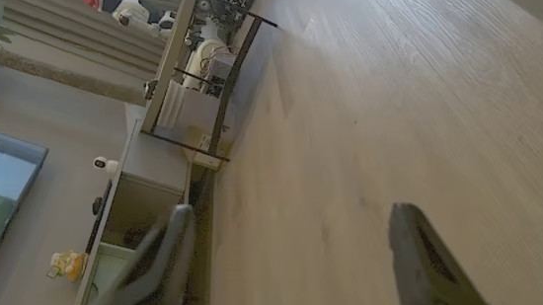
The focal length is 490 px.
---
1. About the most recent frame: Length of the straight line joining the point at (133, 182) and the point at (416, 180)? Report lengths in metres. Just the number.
1.68
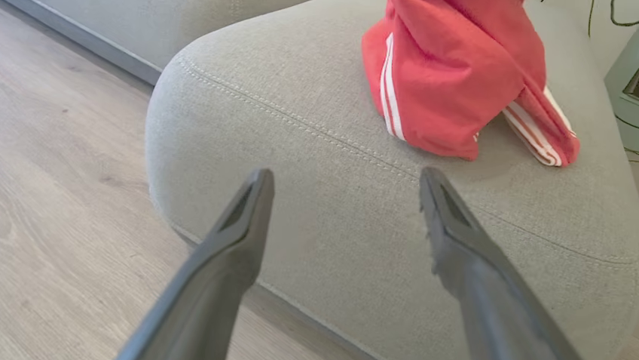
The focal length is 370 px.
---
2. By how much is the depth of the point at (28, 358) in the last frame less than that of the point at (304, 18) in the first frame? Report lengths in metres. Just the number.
1.43
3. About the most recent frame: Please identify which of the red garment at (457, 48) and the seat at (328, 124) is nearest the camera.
red garment
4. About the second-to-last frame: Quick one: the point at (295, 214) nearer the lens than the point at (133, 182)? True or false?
true
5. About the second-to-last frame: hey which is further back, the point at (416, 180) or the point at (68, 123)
point at (68, 123)
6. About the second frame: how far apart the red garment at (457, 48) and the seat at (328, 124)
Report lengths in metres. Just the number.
0.13
